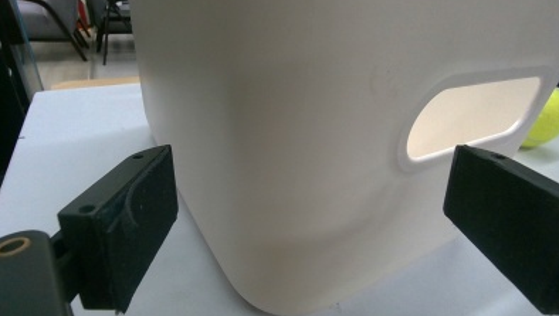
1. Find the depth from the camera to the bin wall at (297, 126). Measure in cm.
~9.0 centimetres
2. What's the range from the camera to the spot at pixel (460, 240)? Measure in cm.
~20.1 centimetres
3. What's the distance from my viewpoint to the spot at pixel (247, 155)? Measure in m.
~0.099 metres
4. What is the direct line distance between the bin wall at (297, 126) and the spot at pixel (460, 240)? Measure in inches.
~6.7 inches
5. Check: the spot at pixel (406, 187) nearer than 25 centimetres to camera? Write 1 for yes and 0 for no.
1
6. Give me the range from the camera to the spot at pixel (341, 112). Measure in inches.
~3.5 inches
